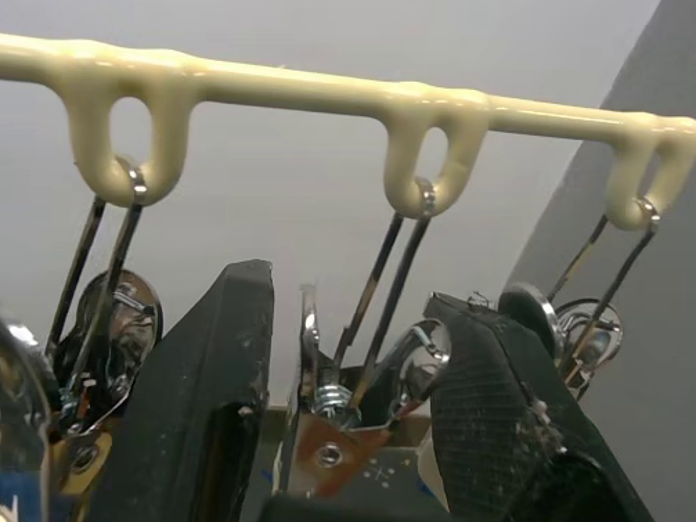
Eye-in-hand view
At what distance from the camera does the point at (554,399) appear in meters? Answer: 0.070
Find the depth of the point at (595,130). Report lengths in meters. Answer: 0.128
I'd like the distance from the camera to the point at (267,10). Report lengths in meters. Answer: 0.594
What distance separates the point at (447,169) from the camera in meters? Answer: 0.116
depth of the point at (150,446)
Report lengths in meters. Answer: 0.056
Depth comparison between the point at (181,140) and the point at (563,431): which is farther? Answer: point at (181,140)
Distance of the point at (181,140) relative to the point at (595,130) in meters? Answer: 0.093
